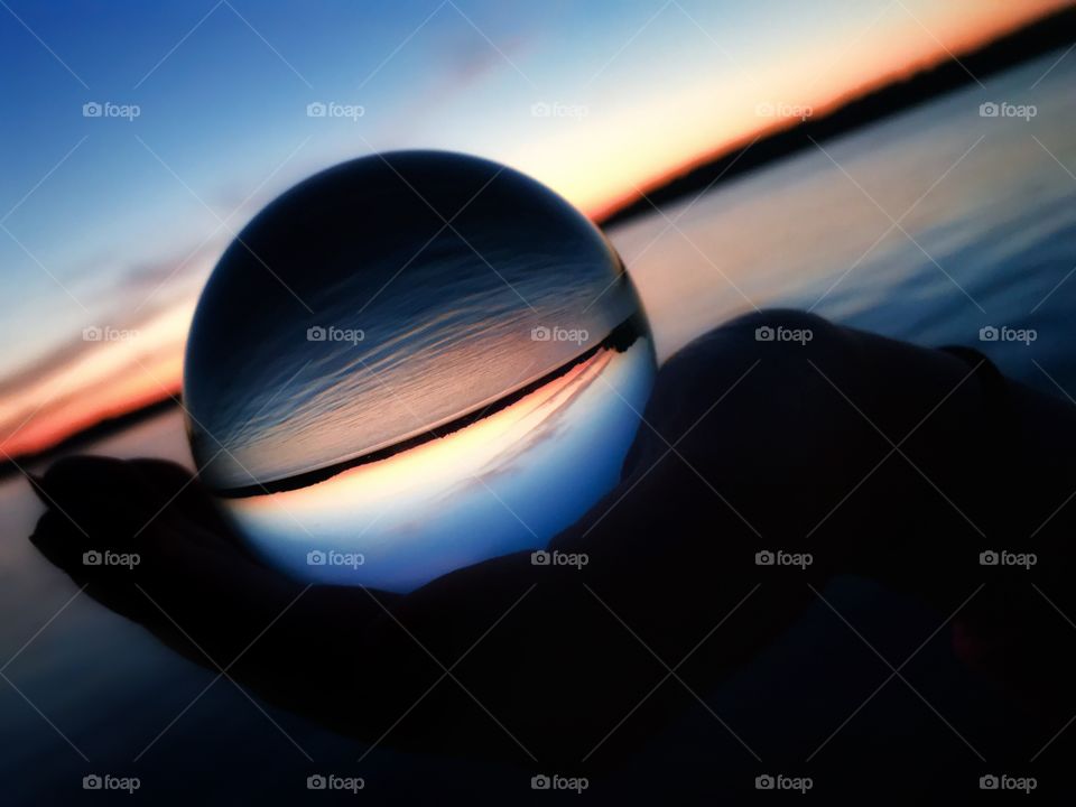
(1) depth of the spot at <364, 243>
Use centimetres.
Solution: around 16.1 cm
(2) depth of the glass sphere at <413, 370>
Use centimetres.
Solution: around 15.0 cm
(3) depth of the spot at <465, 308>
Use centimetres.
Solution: around 15.5 cm
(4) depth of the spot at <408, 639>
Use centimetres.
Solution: around 12.9 cm
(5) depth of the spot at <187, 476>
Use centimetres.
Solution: around 17.6 cm
